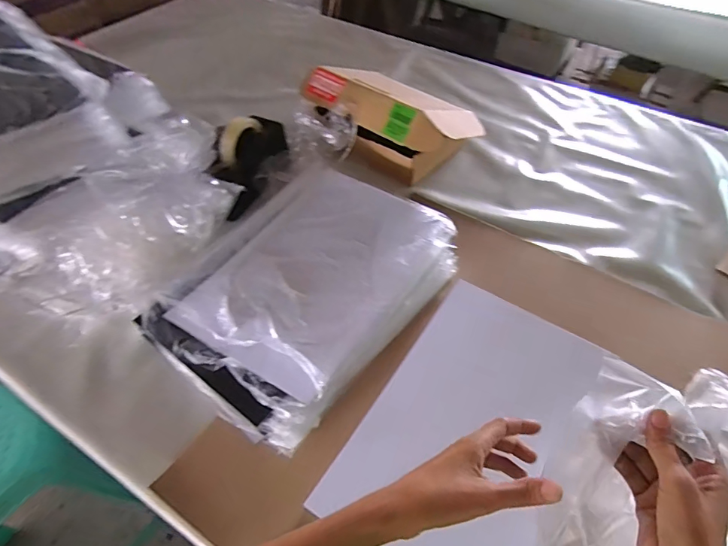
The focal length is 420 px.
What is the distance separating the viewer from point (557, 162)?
90.1 centimetres

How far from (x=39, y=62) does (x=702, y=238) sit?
1.166m

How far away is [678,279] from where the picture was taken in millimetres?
686

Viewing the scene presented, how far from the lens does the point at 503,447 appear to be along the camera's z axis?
0.392m

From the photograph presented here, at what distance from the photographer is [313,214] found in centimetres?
72.8

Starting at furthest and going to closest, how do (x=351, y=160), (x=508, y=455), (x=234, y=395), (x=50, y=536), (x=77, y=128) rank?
(x=50, y=536) > (x=351, y=160) > (x=77, y=128) > (x=234, y=395) > (x=508, y=455)

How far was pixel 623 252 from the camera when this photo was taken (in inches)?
28.77

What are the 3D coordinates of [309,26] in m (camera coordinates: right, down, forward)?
(-0.169, -0.781, 1.362)

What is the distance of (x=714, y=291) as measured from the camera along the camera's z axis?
2.185 ft

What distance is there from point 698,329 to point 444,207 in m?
0.461

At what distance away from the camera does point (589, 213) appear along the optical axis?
0.801 meters

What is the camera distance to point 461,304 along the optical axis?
63.2 cm

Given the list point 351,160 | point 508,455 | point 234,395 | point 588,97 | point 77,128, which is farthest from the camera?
point 588,97

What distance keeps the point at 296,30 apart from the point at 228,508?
53.11 inches

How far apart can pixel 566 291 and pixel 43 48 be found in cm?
90.8

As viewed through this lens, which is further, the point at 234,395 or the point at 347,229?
the point at 347,229

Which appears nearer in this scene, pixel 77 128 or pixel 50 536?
pixel 77 128

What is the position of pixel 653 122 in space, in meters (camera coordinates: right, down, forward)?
(0.696, -0.360, 0.965)

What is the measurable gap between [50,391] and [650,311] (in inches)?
36.18

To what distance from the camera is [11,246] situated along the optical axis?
668 millimetres

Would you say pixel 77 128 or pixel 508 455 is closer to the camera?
pixel 508 455

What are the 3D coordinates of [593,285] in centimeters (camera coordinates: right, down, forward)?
(38.4, 2.1, 67.9)

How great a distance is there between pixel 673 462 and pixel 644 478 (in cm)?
4.4
